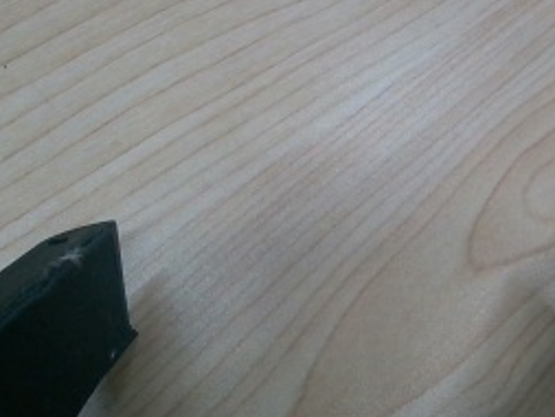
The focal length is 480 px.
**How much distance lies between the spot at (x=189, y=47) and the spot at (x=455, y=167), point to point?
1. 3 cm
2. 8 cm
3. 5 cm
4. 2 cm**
2. 8 cm

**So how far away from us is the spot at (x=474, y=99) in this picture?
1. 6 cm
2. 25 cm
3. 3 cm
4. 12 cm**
4. 12 cm

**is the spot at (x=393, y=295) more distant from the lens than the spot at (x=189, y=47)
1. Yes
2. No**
2. No

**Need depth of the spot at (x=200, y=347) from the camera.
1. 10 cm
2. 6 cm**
1. 10 cm

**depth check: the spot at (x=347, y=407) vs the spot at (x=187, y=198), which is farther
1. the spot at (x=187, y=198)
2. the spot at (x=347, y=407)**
1. the spot at (x=187, y=198)

